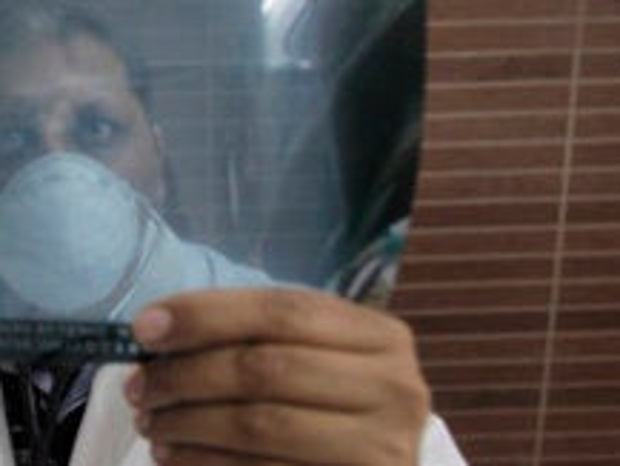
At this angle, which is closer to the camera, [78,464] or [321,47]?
[321,47]

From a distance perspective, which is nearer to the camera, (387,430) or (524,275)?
(387,430)

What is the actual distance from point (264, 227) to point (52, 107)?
13cm

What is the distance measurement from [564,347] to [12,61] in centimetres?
170

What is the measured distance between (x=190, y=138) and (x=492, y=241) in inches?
58.1

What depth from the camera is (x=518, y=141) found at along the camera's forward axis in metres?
1.80

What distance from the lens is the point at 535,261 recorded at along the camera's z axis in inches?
74.4

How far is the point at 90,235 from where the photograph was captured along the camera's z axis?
1.43 feet

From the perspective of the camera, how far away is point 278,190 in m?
0.45

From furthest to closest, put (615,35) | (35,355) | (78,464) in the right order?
(615,35) → (78,464) → (35,355)

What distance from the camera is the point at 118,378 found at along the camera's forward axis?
0.84m

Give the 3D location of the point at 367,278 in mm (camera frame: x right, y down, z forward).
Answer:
(26, 23, 476)

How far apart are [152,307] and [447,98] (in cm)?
139

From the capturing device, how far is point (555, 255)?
6.21ft

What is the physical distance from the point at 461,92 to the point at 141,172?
1379 mm

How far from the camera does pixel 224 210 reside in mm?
450

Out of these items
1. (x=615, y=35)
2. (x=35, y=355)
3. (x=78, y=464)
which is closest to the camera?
(x=35, y=355)

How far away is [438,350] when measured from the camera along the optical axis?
6.22 feet

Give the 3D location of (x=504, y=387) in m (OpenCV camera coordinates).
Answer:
(0.37, 0.31, 1.96)

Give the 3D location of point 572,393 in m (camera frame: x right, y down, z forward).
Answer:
(0.51, 0.32, 1.99)

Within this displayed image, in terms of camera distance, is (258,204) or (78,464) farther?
(78,464)

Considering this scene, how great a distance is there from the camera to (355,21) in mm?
443

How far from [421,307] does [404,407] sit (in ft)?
4.53
